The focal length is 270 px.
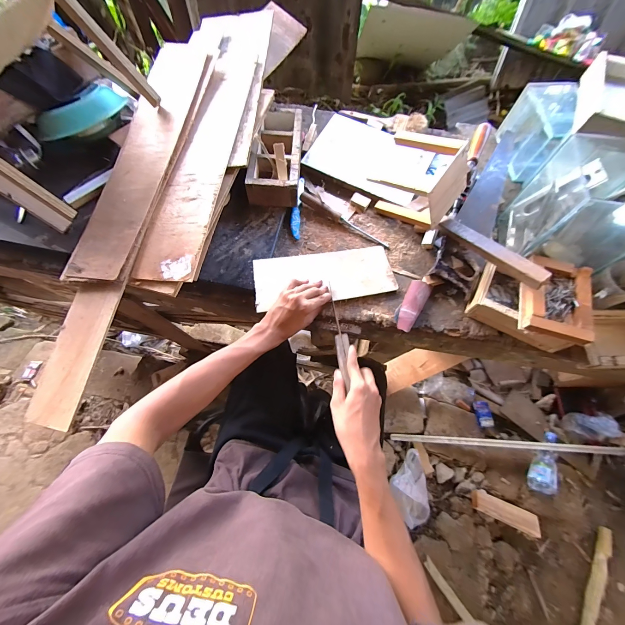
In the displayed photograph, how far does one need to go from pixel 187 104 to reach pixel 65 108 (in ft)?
0.880

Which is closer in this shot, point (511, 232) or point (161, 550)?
point (161, 550)

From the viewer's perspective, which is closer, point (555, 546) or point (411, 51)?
point (555, 546)

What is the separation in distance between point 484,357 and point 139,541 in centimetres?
65.3

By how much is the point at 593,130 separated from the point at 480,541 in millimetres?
1280

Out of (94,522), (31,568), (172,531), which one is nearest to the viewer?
(31,568)

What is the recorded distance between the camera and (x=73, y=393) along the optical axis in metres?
0.461

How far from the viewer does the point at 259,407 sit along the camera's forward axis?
25.72 inches

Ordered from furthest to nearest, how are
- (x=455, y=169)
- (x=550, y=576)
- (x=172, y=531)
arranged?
(x=550, y=576) > (x=455, y=169) > (x=172, y=531)

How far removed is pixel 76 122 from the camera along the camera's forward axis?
61.1 cm

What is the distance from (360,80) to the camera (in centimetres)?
211.9

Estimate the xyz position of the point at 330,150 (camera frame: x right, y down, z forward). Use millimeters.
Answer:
(46, -409, 695)

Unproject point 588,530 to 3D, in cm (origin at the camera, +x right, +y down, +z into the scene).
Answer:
(106.8, 84.3, 106.5)

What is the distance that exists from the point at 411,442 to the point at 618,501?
862 mm

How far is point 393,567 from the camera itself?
0.331m

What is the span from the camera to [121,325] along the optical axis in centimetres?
102.0

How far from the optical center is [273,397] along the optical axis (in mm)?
685

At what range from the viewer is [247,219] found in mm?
617

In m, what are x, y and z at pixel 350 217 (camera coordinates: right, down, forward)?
(0.089, -0.221, 0.640)

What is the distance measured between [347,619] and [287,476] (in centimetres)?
27.7

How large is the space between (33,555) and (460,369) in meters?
1.357

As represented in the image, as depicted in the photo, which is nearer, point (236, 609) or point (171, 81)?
point (236, 609)

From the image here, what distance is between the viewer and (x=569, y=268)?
499 mm
